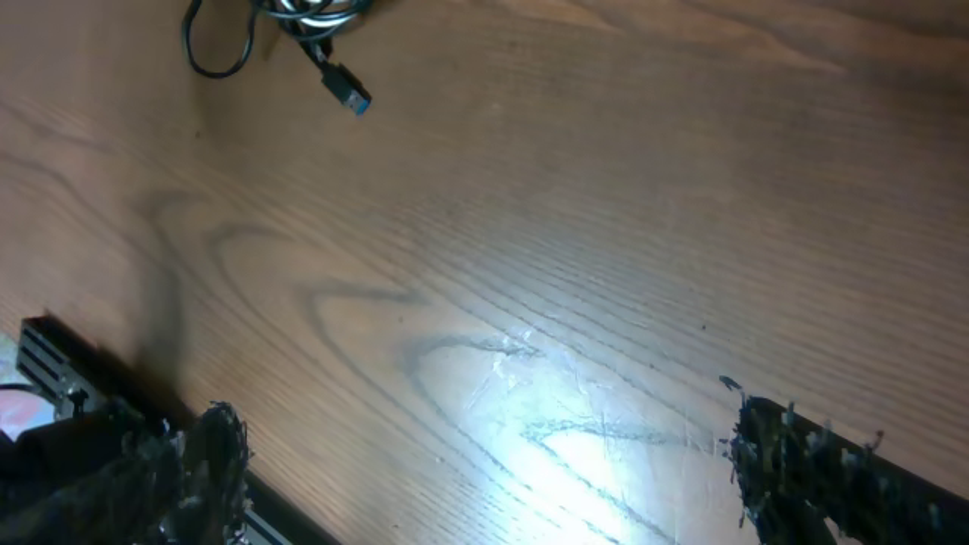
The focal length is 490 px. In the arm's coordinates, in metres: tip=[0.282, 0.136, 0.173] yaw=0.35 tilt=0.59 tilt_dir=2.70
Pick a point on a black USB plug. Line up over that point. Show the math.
Black USB plug: at (344, 85)
Where the gripper would land: (628, 330)
Offset right in the image ≈ -0.185 m
Offset up in the image ≈ 0.154 m
Image right, in the arm's axes = (cos(yaw), sin(yaw)) = (cos(0.35), sin(0.35)) = (0.939, 0.343)
Image up, in the arm's axes = (-sin(yaw), cos(yaw)) = (-0.343, 0.939)
Move = offset right · image right + offset up · image up = -0.185 · (0.939, 0.343) + 0.154 · (-0.343, 0.939) = (-0.227, 0.081) m
Goal = tip + move = (0.282, 0.136) + (-0.227, 0.081) = (0.055, 0.217) m
Distance to move = √((-0.227)² + 0.081²) = 0.241 m
Already lined up (within 0.02 m)? 0.241 ≥ 0.02, so no
